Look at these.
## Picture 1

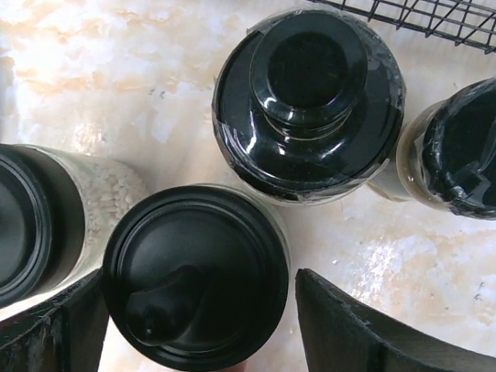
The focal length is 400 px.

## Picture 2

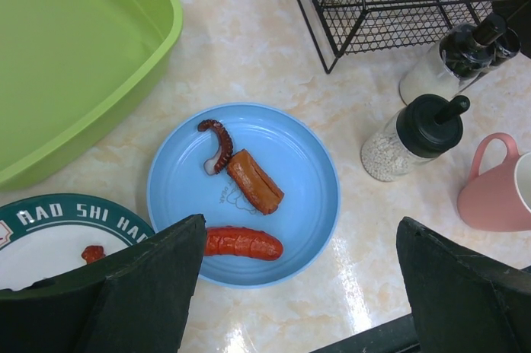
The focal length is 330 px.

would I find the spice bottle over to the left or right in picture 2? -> Right
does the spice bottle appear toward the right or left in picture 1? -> Left
